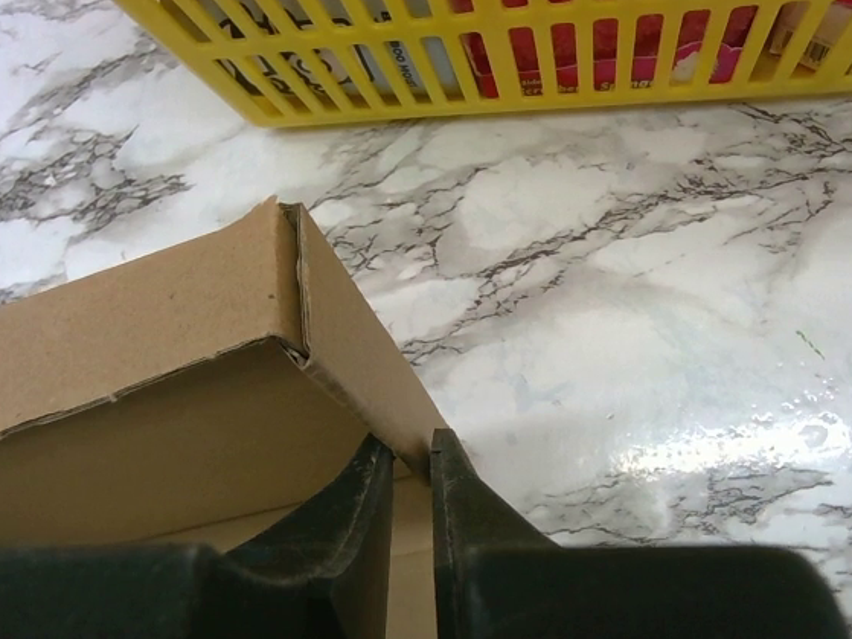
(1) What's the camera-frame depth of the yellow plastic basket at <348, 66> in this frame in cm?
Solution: approximately 23.4 centimeters
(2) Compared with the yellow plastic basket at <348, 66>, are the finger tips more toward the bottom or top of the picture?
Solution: bottom
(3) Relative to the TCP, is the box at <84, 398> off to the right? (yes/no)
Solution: no
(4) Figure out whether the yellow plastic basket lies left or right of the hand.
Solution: left
